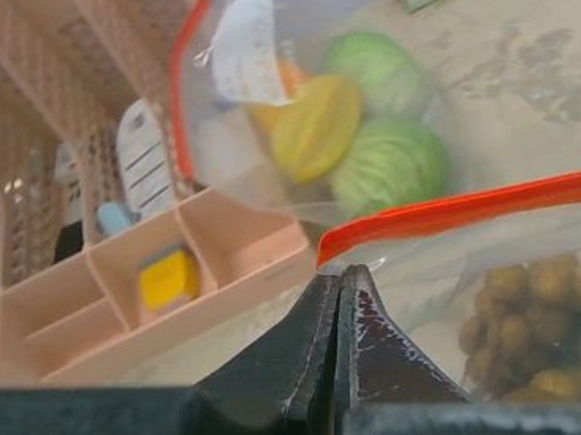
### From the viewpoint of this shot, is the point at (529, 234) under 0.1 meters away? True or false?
False.

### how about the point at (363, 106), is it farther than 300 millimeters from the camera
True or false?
True.

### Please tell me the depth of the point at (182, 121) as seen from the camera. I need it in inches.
Approximately 17.1 inches.

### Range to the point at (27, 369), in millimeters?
Approximately 527 millimeters.

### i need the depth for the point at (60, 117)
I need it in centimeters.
Approximately 61.8 centimeters.

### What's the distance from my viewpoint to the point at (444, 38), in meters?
Approximately 0.629 meters.

